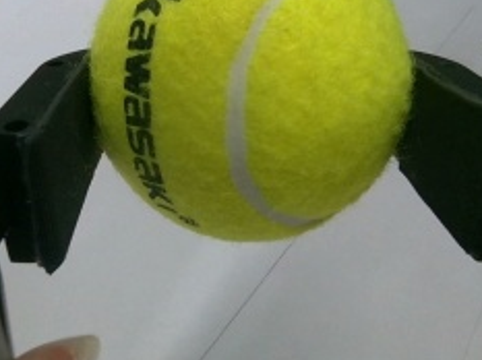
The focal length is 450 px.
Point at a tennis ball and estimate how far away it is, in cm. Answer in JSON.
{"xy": [251, 61], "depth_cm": 6.4}
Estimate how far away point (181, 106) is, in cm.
6.7
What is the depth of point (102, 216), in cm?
23.3
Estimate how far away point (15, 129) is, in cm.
7.3
